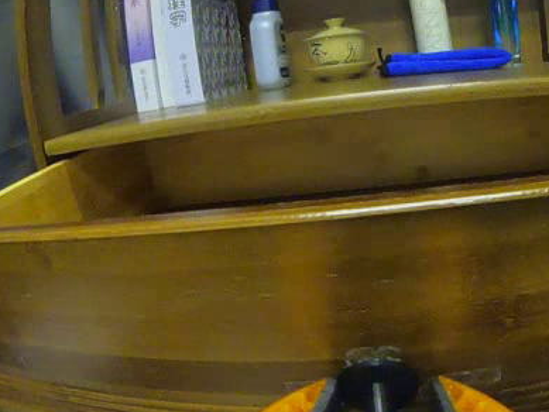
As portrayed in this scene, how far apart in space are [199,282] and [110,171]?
309 millimetres

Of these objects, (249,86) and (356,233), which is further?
(249,86)

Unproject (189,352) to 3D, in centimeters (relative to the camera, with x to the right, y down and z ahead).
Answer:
(-3.3, 6.0, 15.9)

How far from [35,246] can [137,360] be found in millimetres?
62

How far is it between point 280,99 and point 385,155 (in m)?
0.147

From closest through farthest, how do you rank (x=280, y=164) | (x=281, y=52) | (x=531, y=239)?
1. (x=531, y=239)
2. (x=280, y=164)
3. (x=281, y=52)

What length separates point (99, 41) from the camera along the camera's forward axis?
43.9cm

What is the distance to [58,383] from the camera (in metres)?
0.187

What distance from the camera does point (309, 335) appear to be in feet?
0.477

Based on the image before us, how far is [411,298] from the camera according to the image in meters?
0.133

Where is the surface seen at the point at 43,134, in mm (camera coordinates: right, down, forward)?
(-201, -66, 355)

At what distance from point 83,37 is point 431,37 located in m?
0.396

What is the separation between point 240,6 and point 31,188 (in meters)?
0.450

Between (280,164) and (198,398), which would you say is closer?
(198,398)

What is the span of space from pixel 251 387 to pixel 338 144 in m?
0.323

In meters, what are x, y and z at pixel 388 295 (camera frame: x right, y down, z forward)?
(0.034, 0.031, 0.135)

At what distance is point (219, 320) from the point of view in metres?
0.151

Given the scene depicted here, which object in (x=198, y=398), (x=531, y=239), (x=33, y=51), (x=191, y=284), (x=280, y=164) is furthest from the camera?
(x=280, y=164)

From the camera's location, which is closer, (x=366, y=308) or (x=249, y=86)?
(x=366, y=308)

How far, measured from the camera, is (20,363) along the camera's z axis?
190 millimetres

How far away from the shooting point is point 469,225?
12.1cm

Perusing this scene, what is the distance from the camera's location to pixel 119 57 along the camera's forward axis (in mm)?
473

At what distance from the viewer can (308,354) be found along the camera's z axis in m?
0.149
